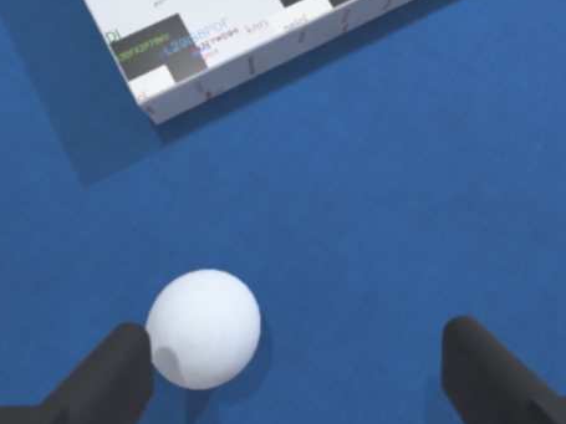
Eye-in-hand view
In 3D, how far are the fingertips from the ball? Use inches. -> 1.3 inches.
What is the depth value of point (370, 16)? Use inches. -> 6.7 inches.
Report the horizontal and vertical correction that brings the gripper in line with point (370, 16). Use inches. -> Right by 1.4 inches and up by 4.7 inches.
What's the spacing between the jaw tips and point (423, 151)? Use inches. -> 4.4 inches.
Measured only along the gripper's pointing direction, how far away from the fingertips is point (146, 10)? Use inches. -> 2.3 inches.
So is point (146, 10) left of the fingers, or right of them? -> Left.
